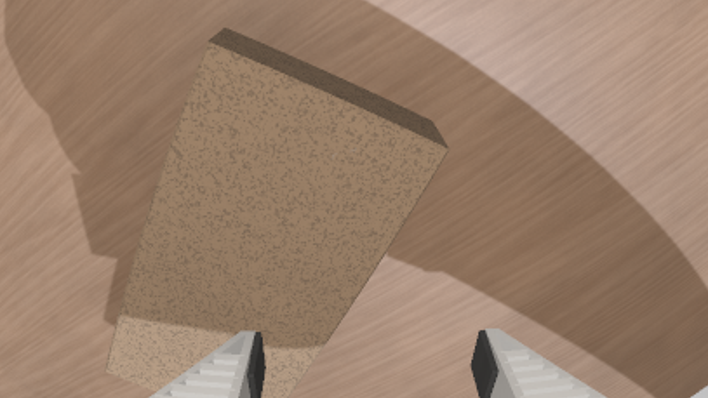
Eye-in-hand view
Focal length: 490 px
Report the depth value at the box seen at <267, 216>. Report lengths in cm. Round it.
13 centimeters
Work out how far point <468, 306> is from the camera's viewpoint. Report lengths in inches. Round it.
7 inches
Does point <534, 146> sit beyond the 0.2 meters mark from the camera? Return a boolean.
False
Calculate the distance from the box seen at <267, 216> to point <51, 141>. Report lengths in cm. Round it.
8 centimeters
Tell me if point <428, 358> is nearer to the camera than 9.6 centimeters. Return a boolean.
False
